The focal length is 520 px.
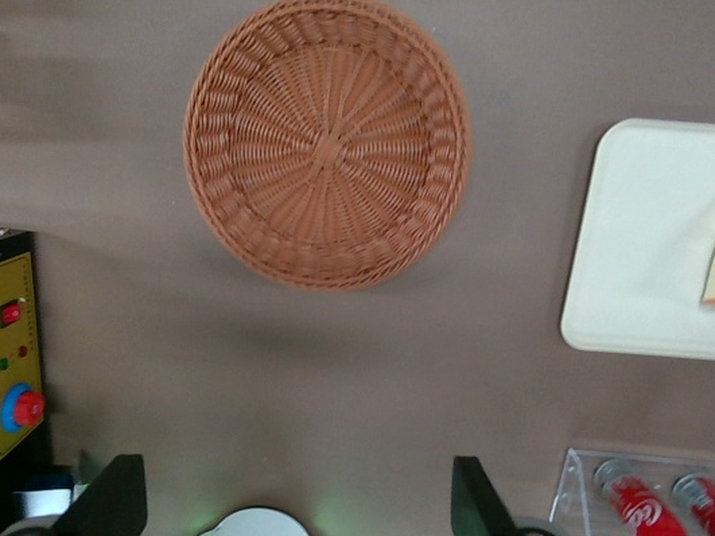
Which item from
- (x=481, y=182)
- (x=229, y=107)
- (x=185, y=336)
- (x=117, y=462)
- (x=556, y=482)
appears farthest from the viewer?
(x=556, y=482)

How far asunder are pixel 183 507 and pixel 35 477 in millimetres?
196

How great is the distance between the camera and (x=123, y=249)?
0.621 meters

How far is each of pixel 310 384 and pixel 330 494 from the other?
17.1 centimetres

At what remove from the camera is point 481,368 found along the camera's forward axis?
0.654 meters

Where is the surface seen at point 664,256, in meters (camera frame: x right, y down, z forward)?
(0.356, -0.013, 0.615)

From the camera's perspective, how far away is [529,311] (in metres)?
0.635

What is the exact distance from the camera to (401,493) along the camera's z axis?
70.2cm

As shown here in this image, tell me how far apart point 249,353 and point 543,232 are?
383 millimetres

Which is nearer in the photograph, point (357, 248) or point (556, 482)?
point (357, 248)

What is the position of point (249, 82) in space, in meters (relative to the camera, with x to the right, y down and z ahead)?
(-0.114, -0.195, 0.558)

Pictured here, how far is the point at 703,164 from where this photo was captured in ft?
1.931

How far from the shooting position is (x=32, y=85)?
0.576 metres

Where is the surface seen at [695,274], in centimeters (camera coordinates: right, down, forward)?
(39.5, 0.8, 61.9)

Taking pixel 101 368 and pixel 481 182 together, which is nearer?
pixel 481 182

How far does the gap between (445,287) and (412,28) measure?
11.13 inches

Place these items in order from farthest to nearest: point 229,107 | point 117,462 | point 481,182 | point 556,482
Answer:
1. point 556,482
2. point 481,182
3. point 229,107
4. point 117,462

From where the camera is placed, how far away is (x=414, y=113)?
1.856ft

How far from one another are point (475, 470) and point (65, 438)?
725 millimetres

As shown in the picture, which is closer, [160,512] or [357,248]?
[357,248]

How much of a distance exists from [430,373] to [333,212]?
0.781 ft

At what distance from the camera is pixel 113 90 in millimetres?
577

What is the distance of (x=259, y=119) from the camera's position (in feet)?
1.877
